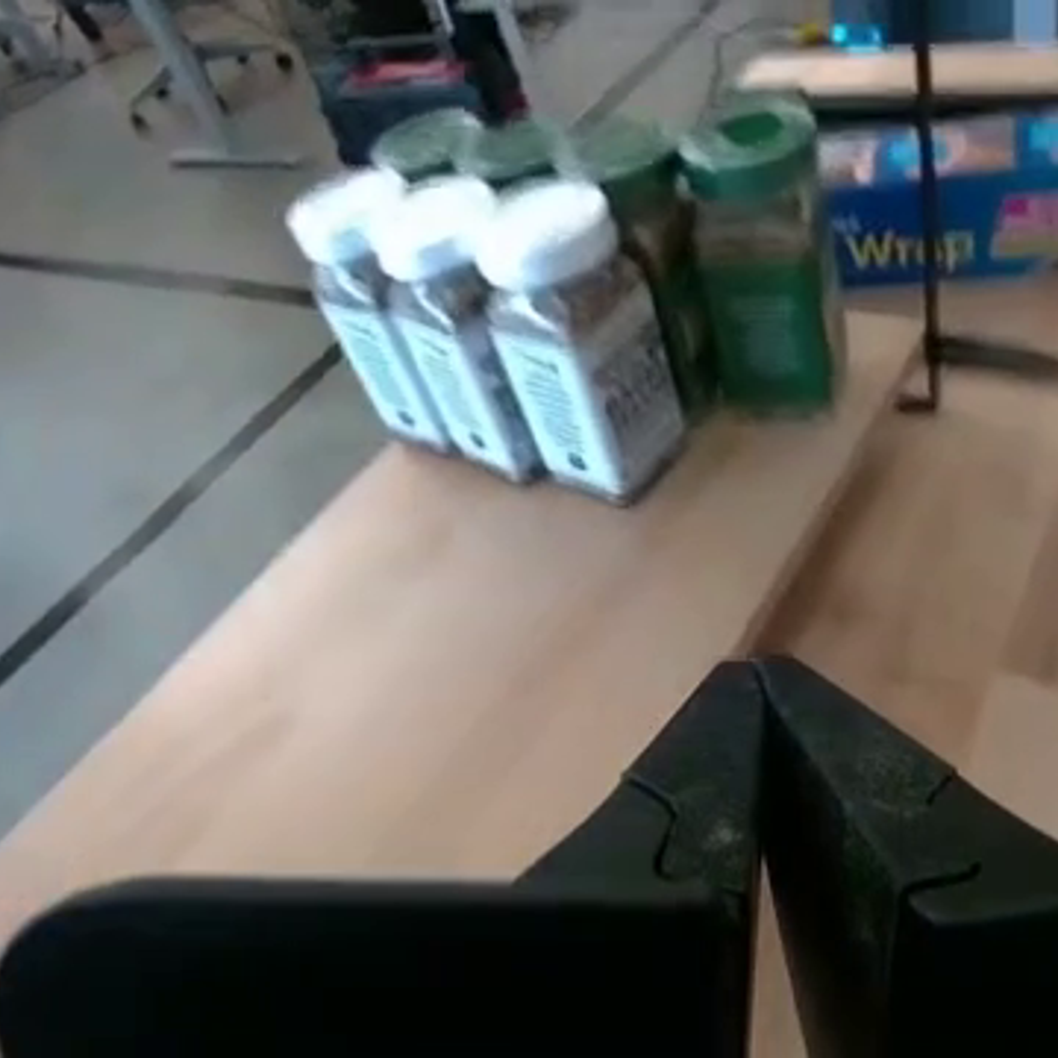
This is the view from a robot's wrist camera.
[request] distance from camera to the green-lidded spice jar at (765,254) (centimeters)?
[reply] 31.0
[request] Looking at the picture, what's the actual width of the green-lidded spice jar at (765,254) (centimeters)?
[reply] 4.4
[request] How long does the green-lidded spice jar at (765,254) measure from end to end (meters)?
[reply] 0.110
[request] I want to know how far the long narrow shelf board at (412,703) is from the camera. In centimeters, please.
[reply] 31.2
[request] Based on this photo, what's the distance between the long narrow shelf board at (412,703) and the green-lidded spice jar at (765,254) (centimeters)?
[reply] 18.6
